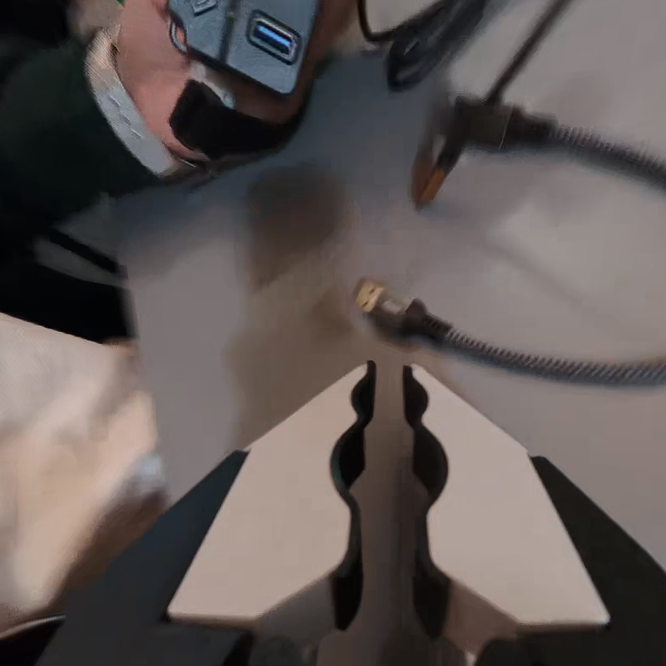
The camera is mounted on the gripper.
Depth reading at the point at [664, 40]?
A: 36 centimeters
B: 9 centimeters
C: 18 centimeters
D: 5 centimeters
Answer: C
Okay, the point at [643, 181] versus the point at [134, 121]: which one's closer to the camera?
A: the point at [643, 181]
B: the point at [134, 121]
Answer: A
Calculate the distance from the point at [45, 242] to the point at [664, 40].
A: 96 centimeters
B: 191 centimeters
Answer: A
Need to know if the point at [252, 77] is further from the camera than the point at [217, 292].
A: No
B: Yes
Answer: A
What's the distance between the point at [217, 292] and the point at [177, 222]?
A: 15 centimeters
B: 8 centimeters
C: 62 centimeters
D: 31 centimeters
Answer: B
